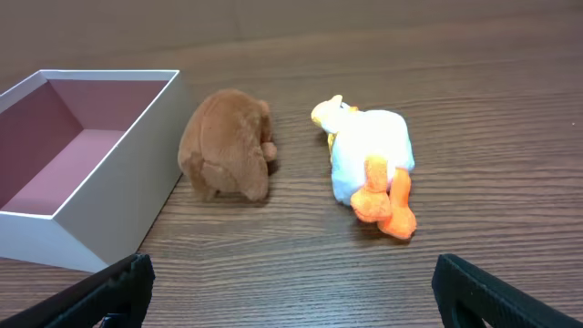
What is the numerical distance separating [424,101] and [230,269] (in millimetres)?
316

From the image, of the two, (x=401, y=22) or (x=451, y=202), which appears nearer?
(x=451, y=202)

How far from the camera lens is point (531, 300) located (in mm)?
62

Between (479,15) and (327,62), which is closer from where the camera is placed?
(327,62)

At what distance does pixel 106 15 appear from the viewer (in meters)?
0.566

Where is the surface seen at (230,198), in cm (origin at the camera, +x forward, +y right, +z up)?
(30.4, -6.0, -3.6)

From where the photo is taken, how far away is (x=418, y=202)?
0.277 meters

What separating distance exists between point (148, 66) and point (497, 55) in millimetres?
593

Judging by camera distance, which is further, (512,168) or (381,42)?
(381,42)

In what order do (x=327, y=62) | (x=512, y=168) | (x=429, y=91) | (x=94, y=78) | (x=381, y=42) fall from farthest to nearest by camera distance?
(x=381, y=42) → (x=327, y=62) → (x=429, y=91) → (x=94, y=78) → (x=512, y=168)

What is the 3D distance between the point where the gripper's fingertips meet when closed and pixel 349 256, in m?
0.166

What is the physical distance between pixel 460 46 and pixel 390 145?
0.357m

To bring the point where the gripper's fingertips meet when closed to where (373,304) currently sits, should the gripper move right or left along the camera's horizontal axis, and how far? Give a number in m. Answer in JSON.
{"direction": "right", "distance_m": 0.063}

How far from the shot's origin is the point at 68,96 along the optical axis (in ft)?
1.209

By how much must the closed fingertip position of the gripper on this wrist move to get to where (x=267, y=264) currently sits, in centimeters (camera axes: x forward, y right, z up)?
(15.4, -1.8, -5.1)

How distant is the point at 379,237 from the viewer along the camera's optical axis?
0.840 ft

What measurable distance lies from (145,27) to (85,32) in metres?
0.124

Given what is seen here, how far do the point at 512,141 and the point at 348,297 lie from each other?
254 millimetres

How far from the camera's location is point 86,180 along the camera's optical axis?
0.212m

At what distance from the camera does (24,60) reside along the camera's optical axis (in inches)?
24.59

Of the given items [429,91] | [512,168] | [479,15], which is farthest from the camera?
[479,15]

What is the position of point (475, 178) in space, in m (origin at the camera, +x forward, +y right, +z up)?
(0.290, 0.184, -0.015)

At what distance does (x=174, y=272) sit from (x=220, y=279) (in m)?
0.043

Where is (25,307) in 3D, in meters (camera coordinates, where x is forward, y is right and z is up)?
(0.245, -0.220, -0.121)

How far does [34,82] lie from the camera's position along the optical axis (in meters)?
0.350

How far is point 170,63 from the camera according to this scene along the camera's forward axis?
545 mm

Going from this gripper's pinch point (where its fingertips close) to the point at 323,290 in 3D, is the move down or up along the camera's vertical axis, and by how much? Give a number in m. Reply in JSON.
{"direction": "down", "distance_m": 0.064}
